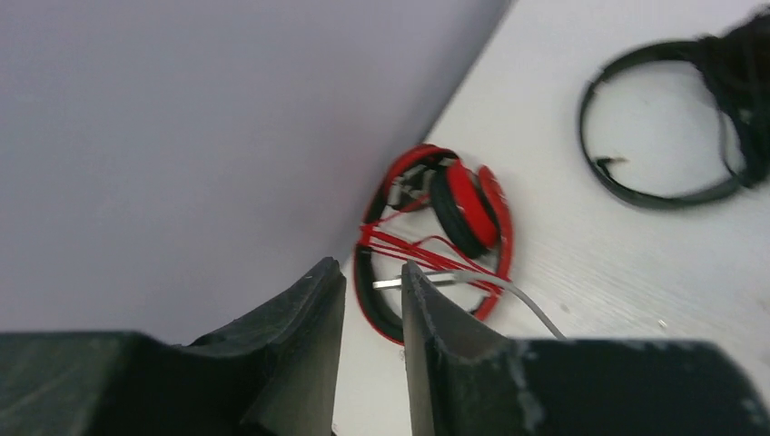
A person faces the camera. To push the ear cup at (450, 217) toward the small black headphones at (731, 58), which way should they slide it, their left or right?
left
From the camera's view, does putting your hand on the left side of the ear cup at (450, 217) and pushing move the ear cup at (450, 217) toward the small black headphones at (731, 58)?
yes
Reading the picture downward from its upper edge, which comes last, the ear cup at (450, 217) or the small black headphones at (731, 58)?
the ear cup
